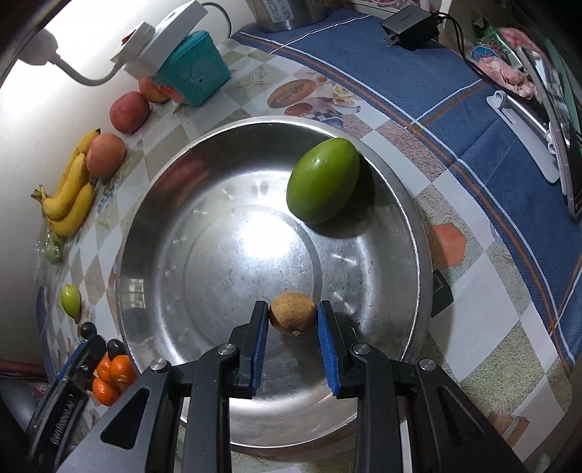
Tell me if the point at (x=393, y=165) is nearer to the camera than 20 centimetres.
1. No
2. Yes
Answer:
2.
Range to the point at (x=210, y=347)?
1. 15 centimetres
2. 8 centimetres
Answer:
1.
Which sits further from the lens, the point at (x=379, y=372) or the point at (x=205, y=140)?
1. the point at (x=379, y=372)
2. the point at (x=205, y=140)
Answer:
2.
